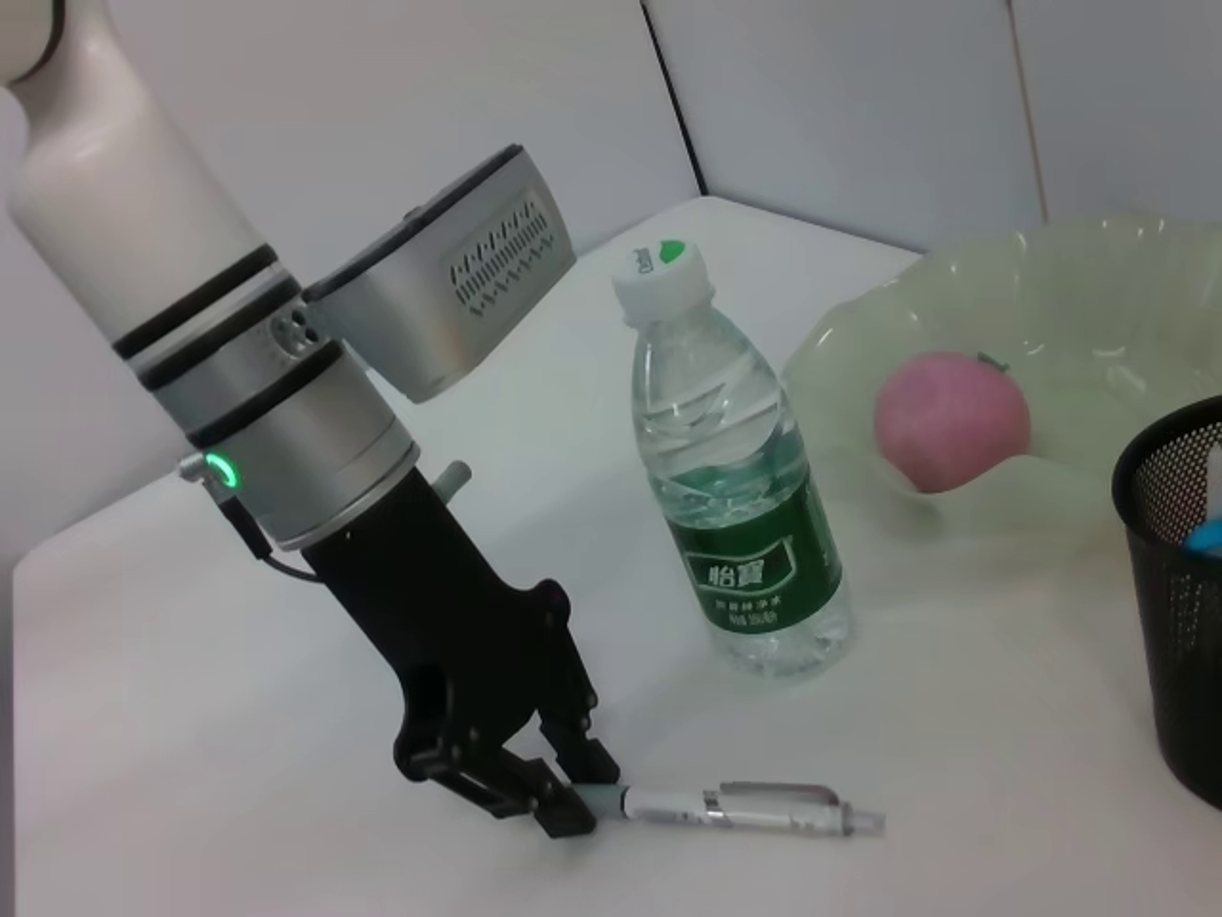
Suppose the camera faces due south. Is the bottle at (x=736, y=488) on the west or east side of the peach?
east

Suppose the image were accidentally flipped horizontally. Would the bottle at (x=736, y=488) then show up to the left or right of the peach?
right

